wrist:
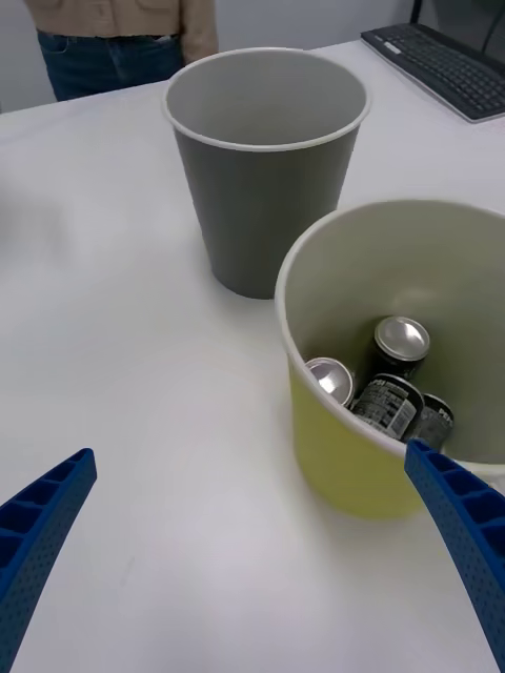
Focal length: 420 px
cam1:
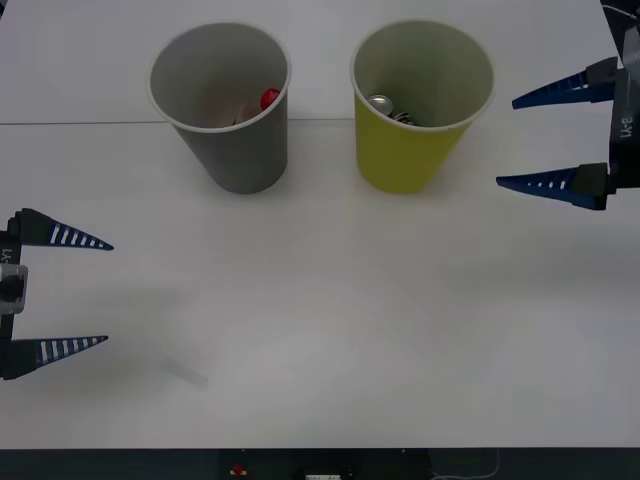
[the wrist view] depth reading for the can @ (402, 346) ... 0.372 metres
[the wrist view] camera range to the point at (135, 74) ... 0.898 metres
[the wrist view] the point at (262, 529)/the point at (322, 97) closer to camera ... the point at (262, 529)
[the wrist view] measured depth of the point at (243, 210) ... 0.416 metres
